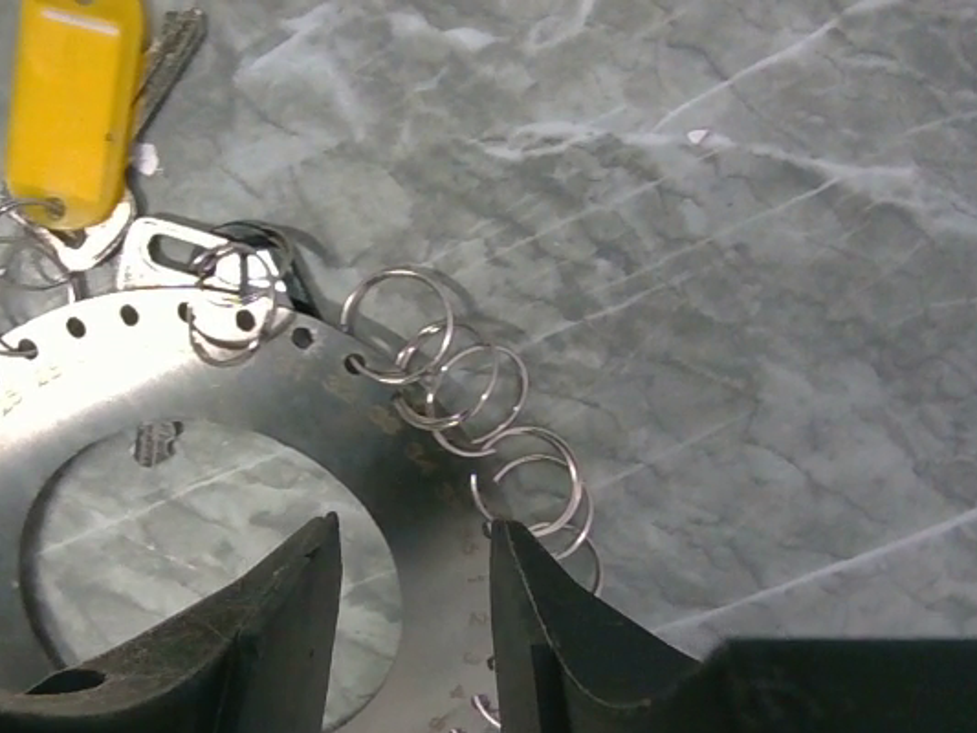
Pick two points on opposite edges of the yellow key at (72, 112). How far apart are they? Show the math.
True size ≈ 2.3 cm
Edge pixels: (12, 106), (132, 118)
Apparent size = sqrt((132 - 12)^2 + (118 - 106)^2) = 121 px
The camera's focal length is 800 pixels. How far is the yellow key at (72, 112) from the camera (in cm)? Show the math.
Distance from the camera = focal length * true size / apparent size = 800 * 2.3 / 121 = 15.2 cm
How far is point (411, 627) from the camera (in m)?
0.184
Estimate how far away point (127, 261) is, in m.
0.157
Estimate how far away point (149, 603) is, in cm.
18.4
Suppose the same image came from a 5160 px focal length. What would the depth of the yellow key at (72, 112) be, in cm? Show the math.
Distance from the camera = focal length * true size / apparent size = 5160 * 2.3 / 121 = 98.1 cm
